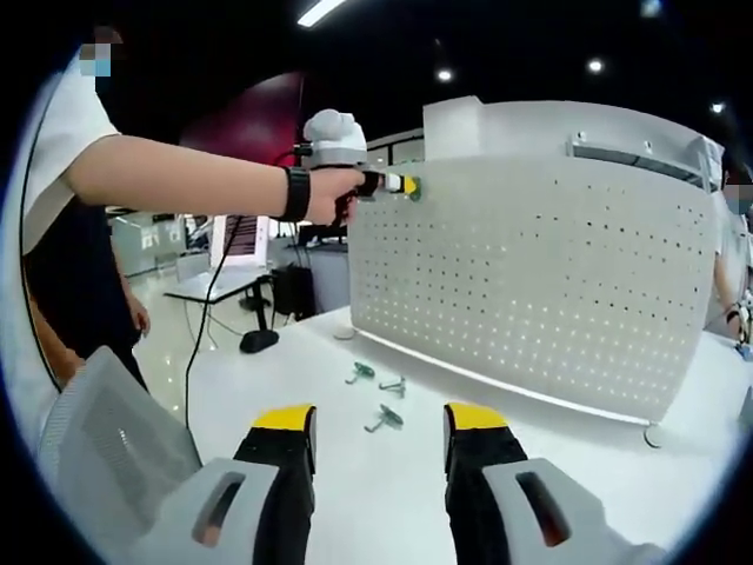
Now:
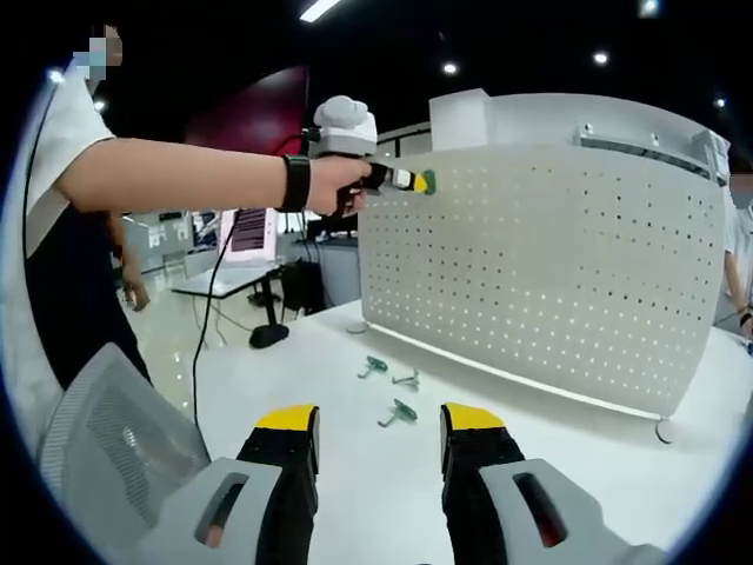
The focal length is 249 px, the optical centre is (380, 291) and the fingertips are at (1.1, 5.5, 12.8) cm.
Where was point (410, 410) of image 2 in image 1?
[396, 416]
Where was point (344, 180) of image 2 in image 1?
[340, 190]
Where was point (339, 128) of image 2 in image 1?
[328, 141]
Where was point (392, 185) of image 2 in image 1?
[384, 189]
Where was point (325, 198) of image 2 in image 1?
[324, 208]
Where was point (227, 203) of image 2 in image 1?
[228, 207]
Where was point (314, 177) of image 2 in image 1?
[314, 187]
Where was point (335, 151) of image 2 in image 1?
[329, 163]
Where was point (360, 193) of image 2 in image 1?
[352, 200]
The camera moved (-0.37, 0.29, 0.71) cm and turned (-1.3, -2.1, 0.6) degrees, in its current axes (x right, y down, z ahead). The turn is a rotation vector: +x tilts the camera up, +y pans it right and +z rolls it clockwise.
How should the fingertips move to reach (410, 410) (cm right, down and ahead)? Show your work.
Match in image 1: (396, 416)
Lens distortion: small
With the camera's turn undone = (396, 416) rotated by (1.3, 2.1, -0.6) degrees = (406, 409)
Disparity in x = 406 - 410 = -4 px, too small to triangulate
Estimated depth ~ 30.4 cm
Right of the camera ~ 4.0 cm
Down from the camera ~ 15.9 cm
Offset = (right, down, depth) - fingertips = (4.0, 15.9, 30.4) - (1.1, 5.5, 12.8) = (2.9, 10.4, 17.6) cm
Between the fingers? no
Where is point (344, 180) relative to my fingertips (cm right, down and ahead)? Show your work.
Match in image 1: (340, 190)
Lens distortion: small
With the camera's turn undone = (340, 190) rotated by (1.3, 2.1, -0.6) degrees = (348, 184)
Disparity in x = 348 - 344 = 4 px, too small to triangulate
Estimated depth ~ 25.3 cm
Right of the camera ~ -4.0 cm
Down from the camera ~ -12.2 cm
Offset = (right, down, depth) - fingertips = (-4.0, -12.2, 25.3) - (1.1, 5.5, 12.8) = (-5.1, -17.7, 12.5) cm
Between the fingers? no
